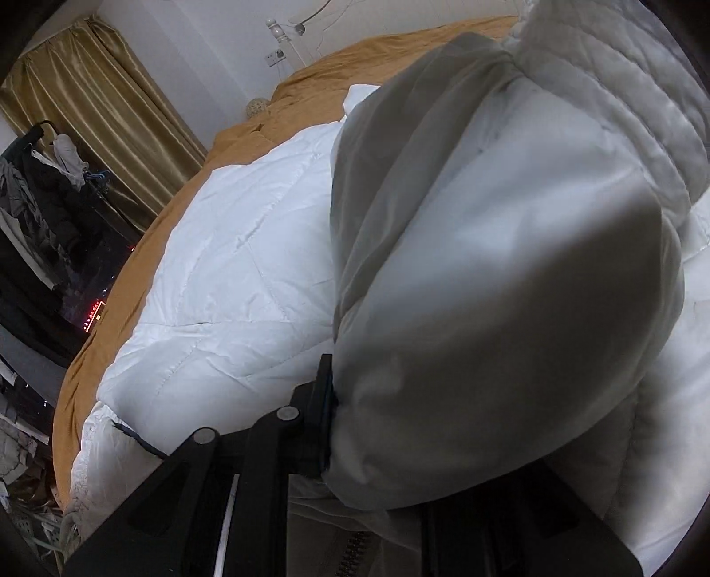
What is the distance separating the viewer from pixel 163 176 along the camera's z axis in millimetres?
1319

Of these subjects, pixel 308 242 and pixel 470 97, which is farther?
pixel 308 242

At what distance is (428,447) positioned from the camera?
60 millimetres

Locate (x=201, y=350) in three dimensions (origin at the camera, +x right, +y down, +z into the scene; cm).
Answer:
(-11.7, 4.5, 18.8)

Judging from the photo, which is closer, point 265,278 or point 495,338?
point 495,338

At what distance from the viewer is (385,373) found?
72mm

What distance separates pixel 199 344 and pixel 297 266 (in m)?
0.102

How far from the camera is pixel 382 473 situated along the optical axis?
67mm

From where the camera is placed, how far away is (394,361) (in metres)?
0.069

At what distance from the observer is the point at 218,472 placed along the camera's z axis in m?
0.063

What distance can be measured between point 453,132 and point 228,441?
117 millimetres

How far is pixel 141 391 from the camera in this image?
176mm

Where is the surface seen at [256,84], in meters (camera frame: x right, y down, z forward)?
(-0.591, -1.297, 1.261)

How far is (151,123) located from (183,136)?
27.6 cm

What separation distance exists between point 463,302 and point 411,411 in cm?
3.2

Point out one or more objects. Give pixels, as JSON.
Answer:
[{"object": "raised sleeve", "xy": [488, 266]}]

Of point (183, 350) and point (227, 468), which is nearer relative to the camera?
point (227, 468)

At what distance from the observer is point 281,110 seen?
769 millimetres
